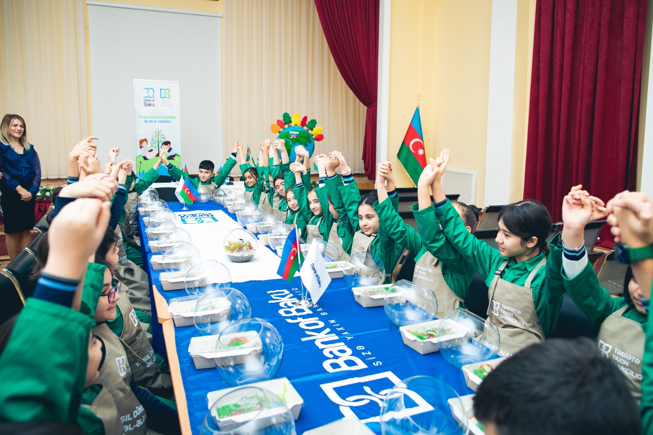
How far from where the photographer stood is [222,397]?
114 centimetres

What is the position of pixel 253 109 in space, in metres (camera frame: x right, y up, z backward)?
(-1.42, 2.11, -9.27)

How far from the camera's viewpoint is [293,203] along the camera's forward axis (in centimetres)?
437

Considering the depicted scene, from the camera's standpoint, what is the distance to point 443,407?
4.00 feet

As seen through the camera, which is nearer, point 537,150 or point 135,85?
point 537,150

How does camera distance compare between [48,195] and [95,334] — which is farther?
[48,195]

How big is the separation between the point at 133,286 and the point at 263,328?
2135mm

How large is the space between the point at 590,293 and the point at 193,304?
5.01 ft

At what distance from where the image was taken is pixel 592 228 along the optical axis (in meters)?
3.37

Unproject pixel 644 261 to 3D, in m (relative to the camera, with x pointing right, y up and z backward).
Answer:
(0.67, -0.09, -1.01)

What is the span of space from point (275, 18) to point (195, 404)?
8976 millimetres

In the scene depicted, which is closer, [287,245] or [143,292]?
[287,245]

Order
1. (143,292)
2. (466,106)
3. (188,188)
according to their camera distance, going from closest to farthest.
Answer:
(143,292) → (188,188) → (466,106)

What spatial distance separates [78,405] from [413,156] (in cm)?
701

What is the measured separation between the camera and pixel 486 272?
7.44ft

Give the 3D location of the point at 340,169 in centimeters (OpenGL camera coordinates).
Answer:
(10, 35, -338)

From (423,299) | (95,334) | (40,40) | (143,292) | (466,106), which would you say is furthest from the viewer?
(40,40)

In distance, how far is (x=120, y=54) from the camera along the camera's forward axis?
8.39m

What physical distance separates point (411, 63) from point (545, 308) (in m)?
6.10

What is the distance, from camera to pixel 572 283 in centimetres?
165

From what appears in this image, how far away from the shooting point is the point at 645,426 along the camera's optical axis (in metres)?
0.89

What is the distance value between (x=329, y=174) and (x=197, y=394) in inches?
93.7

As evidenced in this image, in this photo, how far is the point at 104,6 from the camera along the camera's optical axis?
8.20 metres
